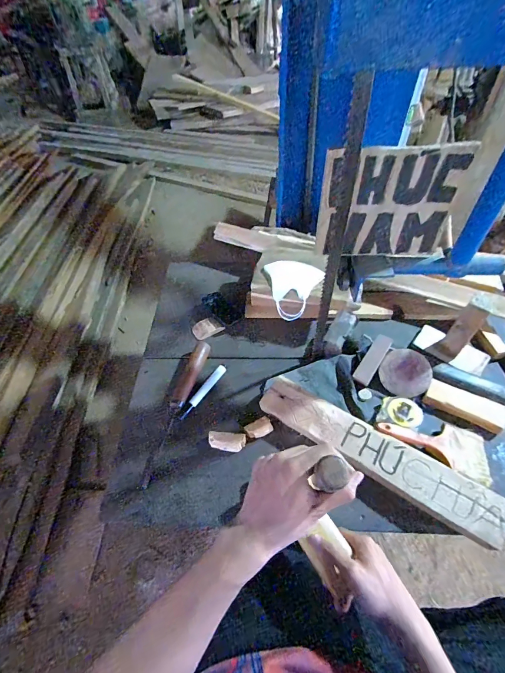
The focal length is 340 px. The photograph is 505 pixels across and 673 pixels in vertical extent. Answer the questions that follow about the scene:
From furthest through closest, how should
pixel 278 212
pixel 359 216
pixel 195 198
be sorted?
pixel 195 198
pixel 278 212
pixel 359 216

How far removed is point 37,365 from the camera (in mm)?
1247

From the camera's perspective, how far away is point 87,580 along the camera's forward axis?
16.57 inches

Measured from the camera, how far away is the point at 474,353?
0.682m

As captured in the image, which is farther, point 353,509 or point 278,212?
point 278,212

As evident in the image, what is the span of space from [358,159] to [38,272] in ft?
4.535

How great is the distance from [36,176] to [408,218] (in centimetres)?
176.9

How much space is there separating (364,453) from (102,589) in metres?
0.416

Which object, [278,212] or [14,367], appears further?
[14,367]

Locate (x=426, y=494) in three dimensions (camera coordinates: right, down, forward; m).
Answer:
(0.256, 0.234, 0.489)

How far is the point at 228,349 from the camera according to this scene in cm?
70.4

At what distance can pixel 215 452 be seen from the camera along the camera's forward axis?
56.6cm

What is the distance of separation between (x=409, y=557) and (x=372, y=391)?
0.816m

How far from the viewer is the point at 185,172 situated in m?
2.476

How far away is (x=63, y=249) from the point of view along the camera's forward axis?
1.532m

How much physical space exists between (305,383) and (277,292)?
0.646 feet

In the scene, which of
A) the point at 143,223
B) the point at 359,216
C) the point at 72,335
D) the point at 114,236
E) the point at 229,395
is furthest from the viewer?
the point at 143,223

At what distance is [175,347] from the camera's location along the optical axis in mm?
711

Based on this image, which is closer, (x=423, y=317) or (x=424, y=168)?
(x=424, y=168)

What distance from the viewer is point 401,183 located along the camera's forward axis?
1.480ft

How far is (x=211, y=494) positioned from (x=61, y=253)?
1399mm

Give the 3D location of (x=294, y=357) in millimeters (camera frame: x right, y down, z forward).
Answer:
(84, 45, 676)

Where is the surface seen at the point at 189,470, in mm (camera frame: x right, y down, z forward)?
(-105, 224, 547)
